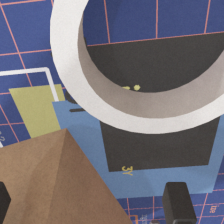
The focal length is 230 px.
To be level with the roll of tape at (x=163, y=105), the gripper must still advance 0.04 m.
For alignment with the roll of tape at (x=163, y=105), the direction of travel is right.
